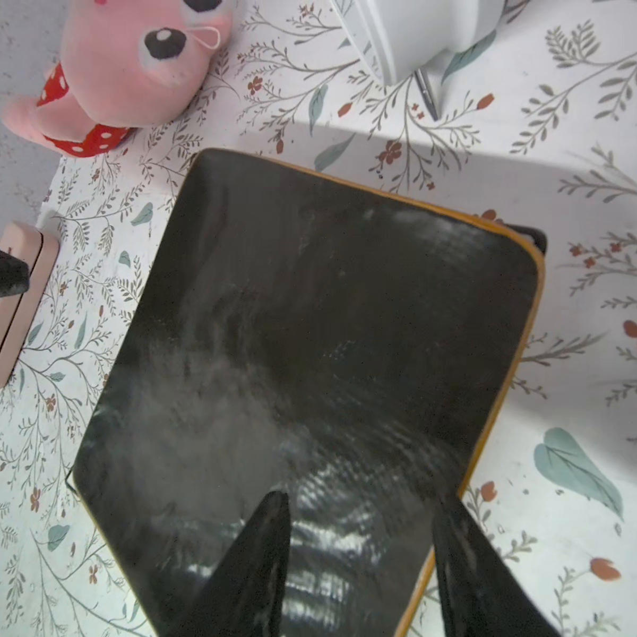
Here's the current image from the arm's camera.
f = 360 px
**Question:** Which way should the gripper move sideways to bump into the pink plush toy at 125,60, right or left, from the camera's view?
**Answer:** left

**Question:** If the arm jogs its gripper a bit to the left in the camera image, does that move it toward or away from the pink plush toy at 125,60?
**Answer:** toward

**Question:** Suppose a fan blew on the flat pink box at 13,308 from the side that faces away from the centre of the picture. Which way would it get pushed, left or right?
**Answer:** right

